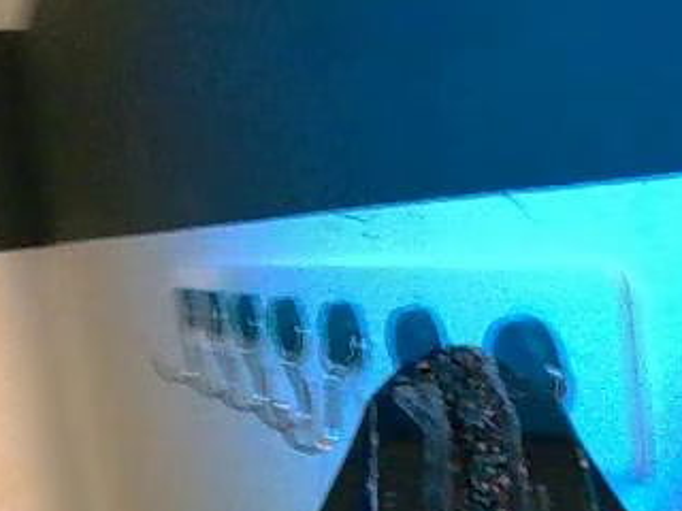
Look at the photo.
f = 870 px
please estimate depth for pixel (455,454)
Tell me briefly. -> 8.1cm, roughly.
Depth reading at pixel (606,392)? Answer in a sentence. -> I'd estimate 12.6cm.
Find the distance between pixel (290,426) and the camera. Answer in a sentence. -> The camera is 23.4cm from pixel (290,426).
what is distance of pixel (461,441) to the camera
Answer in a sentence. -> I'd say 8.2cm.
